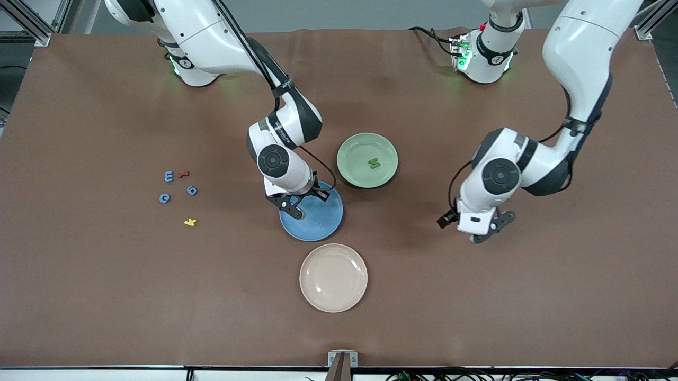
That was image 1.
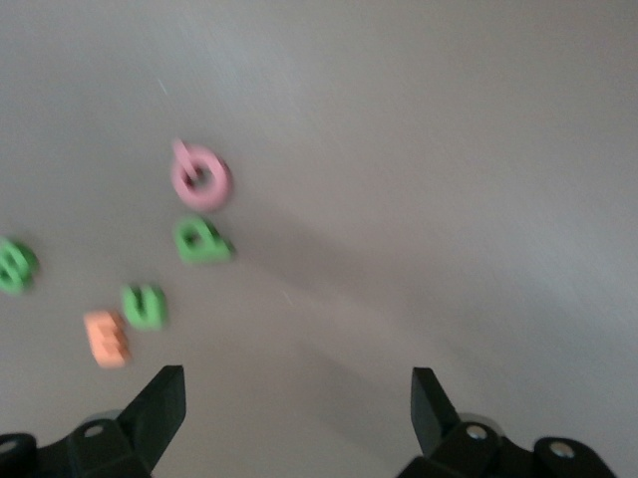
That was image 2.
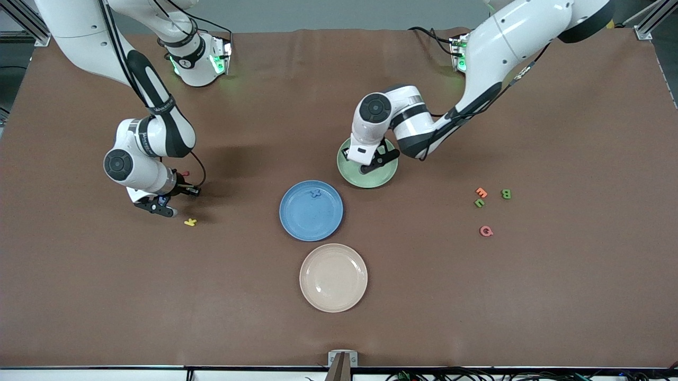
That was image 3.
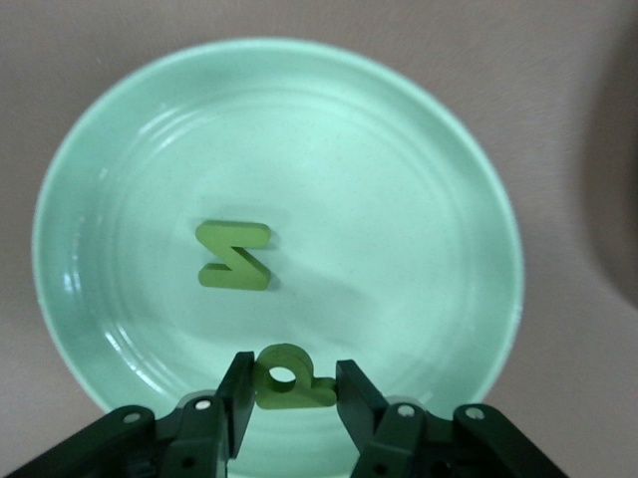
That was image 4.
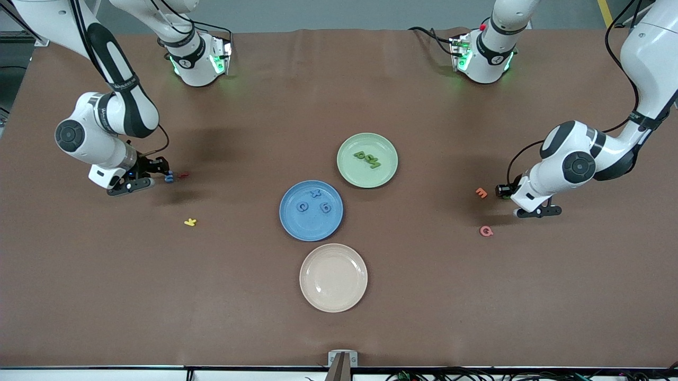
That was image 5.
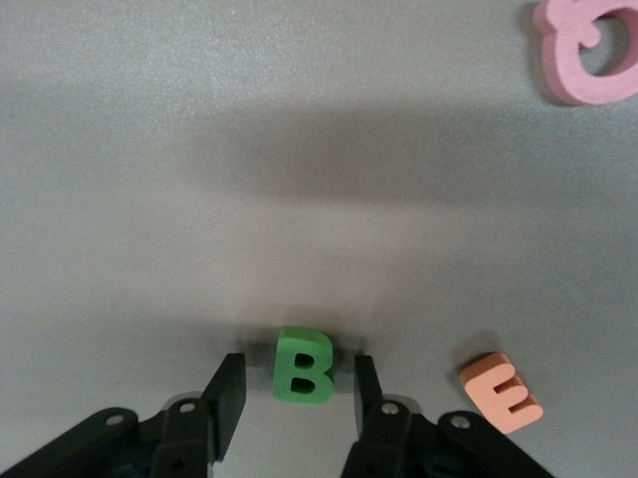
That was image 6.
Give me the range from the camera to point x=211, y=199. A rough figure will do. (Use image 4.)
17cm.
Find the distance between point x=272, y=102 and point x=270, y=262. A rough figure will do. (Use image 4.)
7cm.
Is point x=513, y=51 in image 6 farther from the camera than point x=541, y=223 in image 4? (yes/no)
No.
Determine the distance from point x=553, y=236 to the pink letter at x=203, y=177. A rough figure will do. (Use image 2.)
21cm.
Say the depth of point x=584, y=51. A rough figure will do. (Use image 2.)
20cm.
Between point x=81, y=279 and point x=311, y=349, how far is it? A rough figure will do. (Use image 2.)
16cm.
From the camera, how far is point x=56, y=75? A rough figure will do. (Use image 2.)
23cm.
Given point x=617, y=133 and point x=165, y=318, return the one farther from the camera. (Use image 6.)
Point x=165, y=318.
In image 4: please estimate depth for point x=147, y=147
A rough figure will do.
16cm.
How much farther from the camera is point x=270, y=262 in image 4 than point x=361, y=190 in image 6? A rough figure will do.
4cm.
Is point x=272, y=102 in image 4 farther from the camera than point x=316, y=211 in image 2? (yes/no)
No.
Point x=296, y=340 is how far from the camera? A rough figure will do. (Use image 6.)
15cm.
